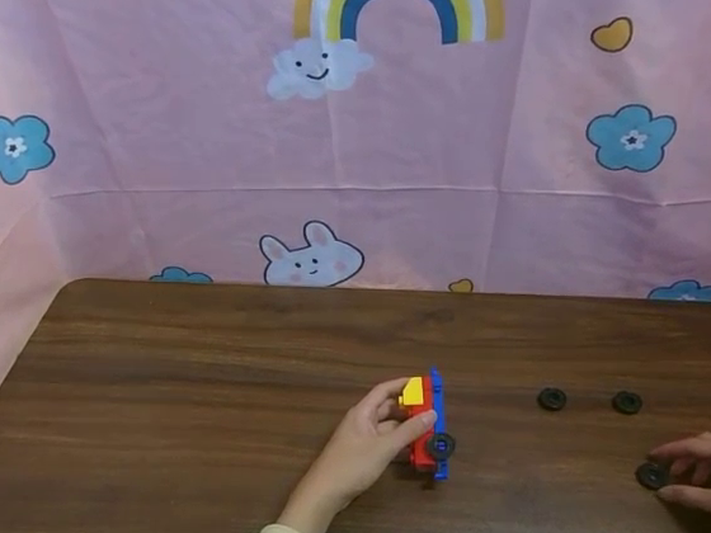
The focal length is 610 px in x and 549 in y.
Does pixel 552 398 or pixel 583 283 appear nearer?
pixel 552 398

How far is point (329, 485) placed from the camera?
1.655 ft

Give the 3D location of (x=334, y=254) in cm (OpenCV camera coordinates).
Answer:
(-2.5, -1.7, 74.7)

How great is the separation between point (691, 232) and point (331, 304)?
42.6 cm

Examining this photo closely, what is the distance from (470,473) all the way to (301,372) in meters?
0.21

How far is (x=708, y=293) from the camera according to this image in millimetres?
736

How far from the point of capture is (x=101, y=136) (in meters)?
0.65

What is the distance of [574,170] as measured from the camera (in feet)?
2.08

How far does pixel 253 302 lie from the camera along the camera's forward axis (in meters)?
0.77

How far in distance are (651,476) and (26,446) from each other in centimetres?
61.3

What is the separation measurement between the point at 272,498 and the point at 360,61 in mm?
468

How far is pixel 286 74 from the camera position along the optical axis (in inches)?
23.57

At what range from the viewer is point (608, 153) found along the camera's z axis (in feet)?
2.01

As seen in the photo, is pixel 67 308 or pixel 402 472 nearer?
pixel 402 472

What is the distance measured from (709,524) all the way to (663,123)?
1.353 ft

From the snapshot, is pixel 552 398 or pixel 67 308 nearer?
pixel 552 398

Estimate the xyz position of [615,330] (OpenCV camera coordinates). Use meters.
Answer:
(0.307, 0.084, 0.707)

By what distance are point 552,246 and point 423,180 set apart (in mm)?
180

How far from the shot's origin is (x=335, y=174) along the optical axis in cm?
67.5

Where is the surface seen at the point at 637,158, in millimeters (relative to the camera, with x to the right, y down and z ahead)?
(286, -121, 609)

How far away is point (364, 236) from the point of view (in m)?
0.73
